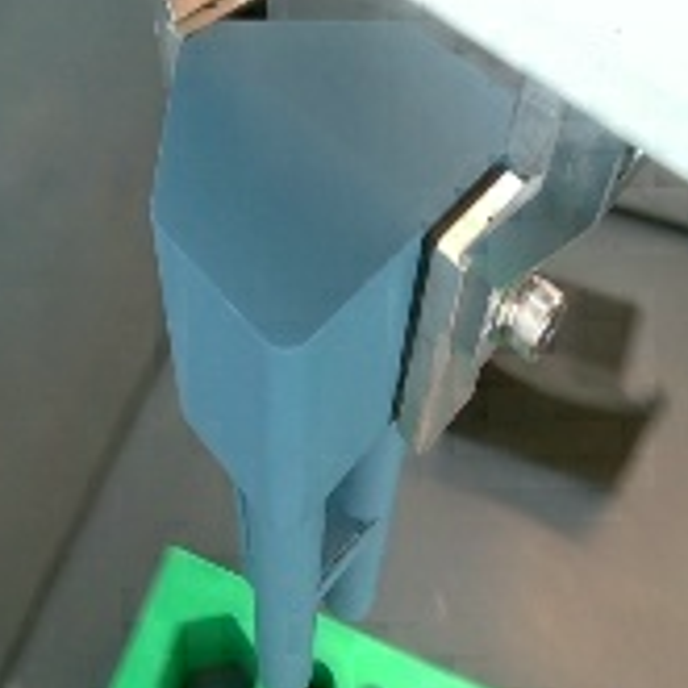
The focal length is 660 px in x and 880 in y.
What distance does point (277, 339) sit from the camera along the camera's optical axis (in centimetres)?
12.1

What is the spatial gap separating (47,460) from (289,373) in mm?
326

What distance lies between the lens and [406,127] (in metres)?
0.147

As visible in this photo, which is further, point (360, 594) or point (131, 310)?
point (131, 310)

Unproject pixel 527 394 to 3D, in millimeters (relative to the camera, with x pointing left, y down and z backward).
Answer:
(-115, 24, -425)

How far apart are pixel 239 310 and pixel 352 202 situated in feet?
0.098

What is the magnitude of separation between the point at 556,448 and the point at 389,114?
33.5 centimetres

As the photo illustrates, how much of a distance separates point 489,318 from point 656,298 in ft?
1.544

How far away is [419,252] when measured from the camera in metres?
0.136

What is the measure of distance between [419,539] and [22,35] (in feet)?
1.199

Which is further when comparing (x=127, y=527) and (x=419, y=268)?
(x=127, y=527)

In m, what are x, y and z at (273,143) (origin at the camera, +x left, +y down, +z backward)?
(0.015, -0.032, -0.141)

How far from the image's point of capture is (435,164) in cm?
14.0

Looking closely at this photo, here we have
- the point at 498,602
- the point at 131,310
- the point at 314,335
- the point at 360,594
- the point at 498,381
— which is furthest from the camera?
the point at 131,310

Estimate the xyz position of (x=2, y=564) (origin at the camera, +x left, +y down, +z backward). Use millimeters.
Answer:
(201, 97, -359)

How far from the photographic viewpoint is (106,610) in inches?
14.84

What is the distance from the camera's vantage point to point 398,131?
0.146 metres

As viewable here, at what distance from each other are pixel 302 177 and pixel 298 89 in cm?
2.2

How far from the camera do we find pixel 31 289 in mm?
405

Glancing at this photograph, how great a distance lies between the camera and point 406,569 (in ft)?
1.341

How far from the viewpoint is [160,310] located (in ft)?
1.578

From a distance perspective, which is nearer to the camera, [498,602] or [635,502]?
[498,602]

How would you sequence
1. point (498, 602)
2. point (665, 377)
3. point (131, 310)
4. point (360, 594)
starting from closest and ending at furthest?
1. point (360, 594)
2. point (498, 602)
3. point (131, 310)
4. point (665, 377)
